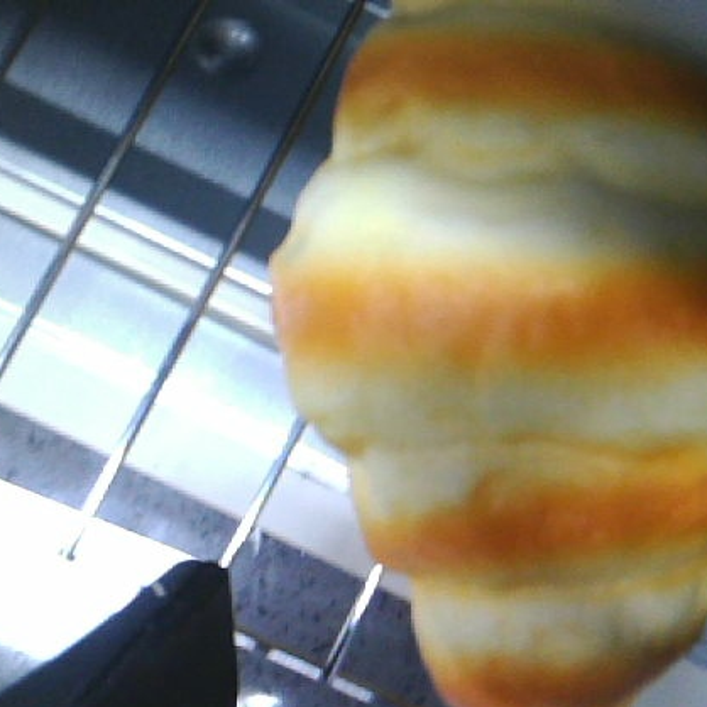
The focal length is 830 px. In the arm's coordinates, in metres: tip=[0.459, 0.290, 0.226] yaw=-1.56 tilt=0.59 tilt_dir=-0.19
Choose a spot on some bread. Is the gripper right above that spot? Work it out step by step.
Bread: pixel (572, 322)
Where the gripper would land: (477, 614)
Error right in the image ≈ 0.007 m
Error up in the image ≈ 0.032 m
Image right, in the arm's axes = (cos(yaw), sin(yaw)) = (cos(-1.56), sin(-1.56)) = (0.011, -1.000)
Image up, in the arm's axes = (-sin(yaw), cos(yaw)) = (1.000, 0.011)
Move = error right × image right + error up × image up = 0.007 × (0.011, -1.000) + 0.032 × (1.000, 0.011) = (0.032, -0.007) m
New position = tip + move = (0.459, 0.290) + (0.032, -0.007) = (0.491, 0.283) m
Distance to move = √(0.032² + (-0.007)²) = 0.033 m
Lined up (within 0.02 m)? 0.033 ≥ 0.02, so no
